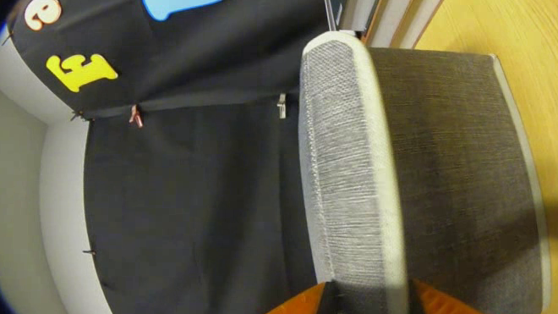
Quick one: depth of the grey fabric storage box near [467, 178]? Reply in plain English. -> Looking through the camera, the grey fabric storage box near [467, 178] is about 15.4 centimeters away.
So how far away from us is the surface at [557, 262] in this picture? Reply in plain English. -> In this image, the depth of the surface at [557, 262] is roughly 13.1 centimeters.
how far away is the surface at [196, 235] from the camera in this shot
Reply in plain English. -> In camera coordinates, the surface at [196, 235] has a depth of 111.3 centimeters.
Work out how far the surface at [467, 31] is from the camera's viewpoint. Reply in plain English. -> The distance from the camera to the surface at [467, 31] is 23.4 centimeters.
distance camera the surface at [175, 81]
Reply in plain English. -> The surface at [175, 81] lies at roughly 114.0 centimeters from the camera.
how far the grey fabric storage box near [467, 178] from the surface at [467, 31]
Reply in plain English. -> Taking depth into account, the grey fabric storage box near [467, 178] and the surface at [467, 31] are 21.9 centimeters apart.
From where this photo was taken, how far away is the surface at [317, 30]? Reply in plain English. -> Along the camera's viewing axis, the surface at [317, 30] is 84.3 centimeters out.
So how far away from us is the surface at [513, 306] in this picture? Reply in plain English. -> Along the camera's viewing axis, the surface at [513, 306] is 12.8 centimeters out.
